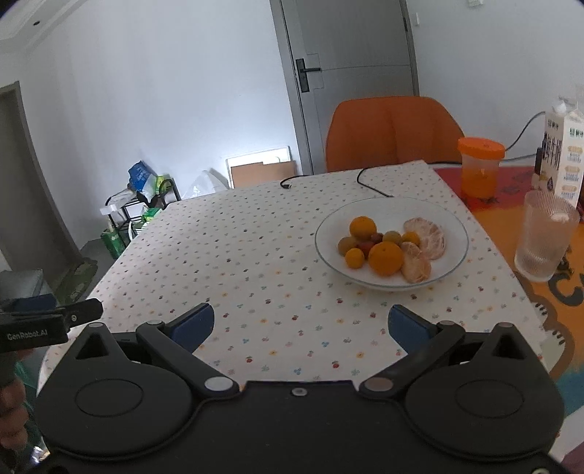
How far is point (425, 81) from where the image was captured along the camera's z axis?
1376 millimetres

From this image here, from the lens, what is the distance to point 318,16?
1285 mm

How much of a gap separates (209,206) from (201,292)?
31.6 cm

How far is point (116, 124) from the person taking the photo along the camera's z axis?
167.1 cm

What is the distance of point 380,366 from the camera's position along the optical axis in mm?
232

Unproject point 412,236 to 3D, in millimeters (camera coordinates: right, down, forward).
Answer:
(153, -6, 350)

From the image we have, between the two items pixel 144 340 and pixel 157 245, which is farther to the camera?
pixel 157 245

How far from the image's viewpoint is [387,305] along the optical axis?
11.52 inches

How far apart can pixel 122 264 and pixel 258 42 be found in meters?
1.63

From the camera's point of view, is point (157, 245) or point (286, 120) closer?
point (157, 245)

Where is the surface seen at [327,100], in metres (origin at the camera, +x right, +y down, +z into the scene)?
(0.182, -0.920, 1.607)

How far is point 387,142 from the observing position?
0.81 metres

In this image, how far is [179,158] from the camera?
185.2 cm

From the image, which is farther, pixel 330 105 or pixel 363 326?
pixel 330 105

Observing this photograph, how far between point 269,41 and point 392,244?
5.647ft

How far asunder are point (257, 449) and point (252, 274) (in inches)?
13.78

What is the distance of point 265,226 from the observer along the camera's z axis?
1.617 ft
